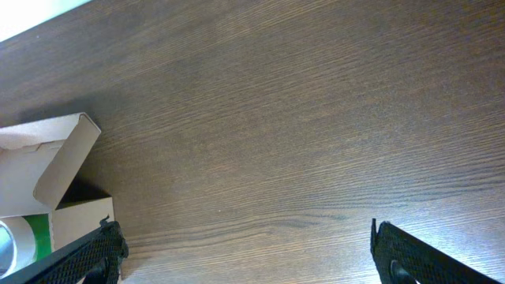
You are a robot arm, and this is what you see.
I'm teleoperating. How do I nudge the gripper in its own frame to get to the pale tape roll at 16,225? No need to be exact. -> Shift 13 in to the left, 7 in down and 8 in forward.
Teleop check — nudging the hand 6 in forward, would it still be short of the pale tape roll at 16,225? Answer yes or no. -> Yes
